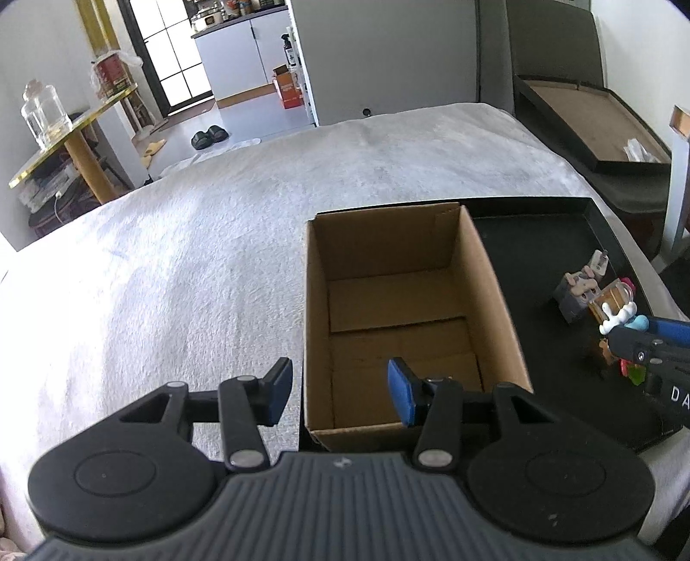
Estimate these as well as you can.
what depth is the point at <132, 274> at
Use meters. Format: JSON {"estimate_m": 0.458}
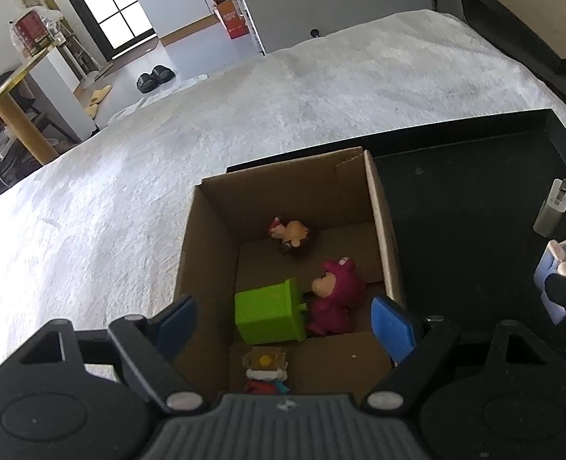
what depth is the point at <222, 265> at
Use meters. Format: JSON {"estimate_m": 0.307}
